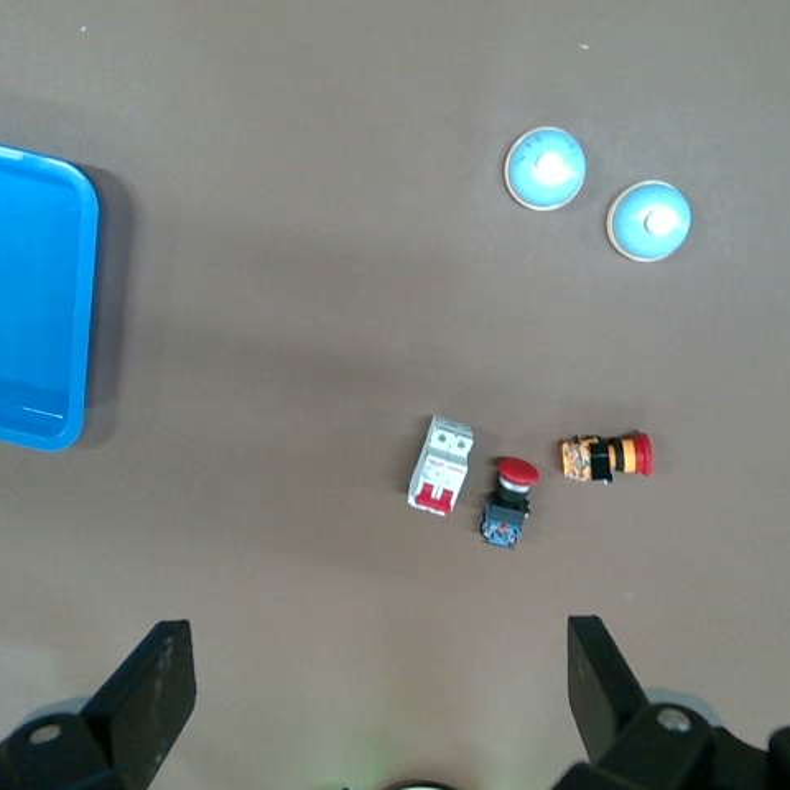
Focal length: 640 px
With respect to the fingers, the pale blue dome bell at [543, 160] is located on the right.
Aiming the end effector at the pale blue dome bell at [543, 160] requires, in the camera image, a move up.
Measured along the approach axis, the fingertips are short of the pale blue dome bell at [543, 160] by 34.4 centimeters.
